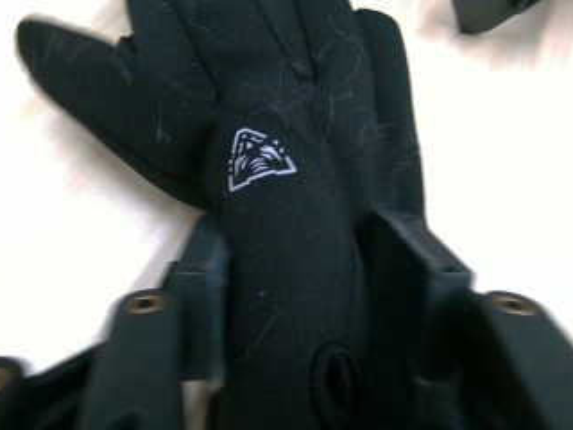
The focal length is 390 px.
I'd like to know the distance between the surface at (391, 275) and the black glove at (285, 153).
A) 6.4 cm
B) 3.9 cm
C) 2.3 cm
B
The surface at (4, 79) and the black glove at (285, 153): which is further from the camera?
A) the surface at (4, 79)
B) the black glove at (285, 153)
A
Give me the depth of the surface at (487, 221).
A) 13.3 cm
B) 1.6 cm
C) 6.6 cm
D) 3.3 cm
A
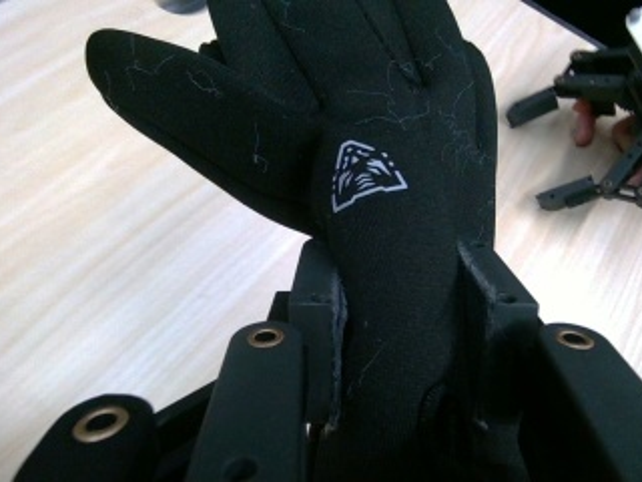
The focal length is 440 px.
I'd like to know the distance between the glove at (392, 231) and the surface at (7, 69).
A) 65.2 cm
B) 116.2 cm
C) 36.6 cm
C
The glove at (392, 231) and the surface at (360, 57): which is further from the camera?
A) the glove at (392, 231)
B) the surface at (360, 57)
B
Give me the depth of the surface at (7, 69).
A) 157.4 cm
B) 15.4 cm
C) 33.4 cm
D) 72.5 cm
C
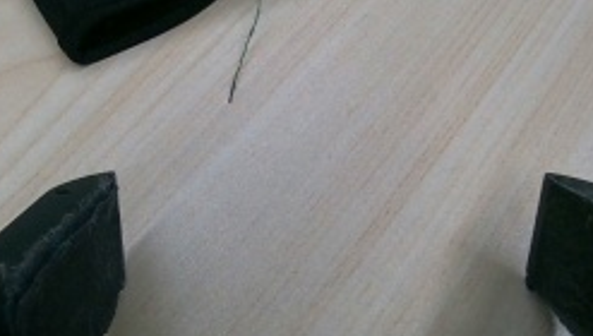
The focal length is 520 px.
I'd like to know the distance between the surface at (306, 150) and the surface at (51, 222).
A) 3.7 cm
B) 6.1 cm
B
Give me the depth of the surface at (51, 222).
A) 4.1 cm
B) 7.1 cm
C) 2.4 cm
B
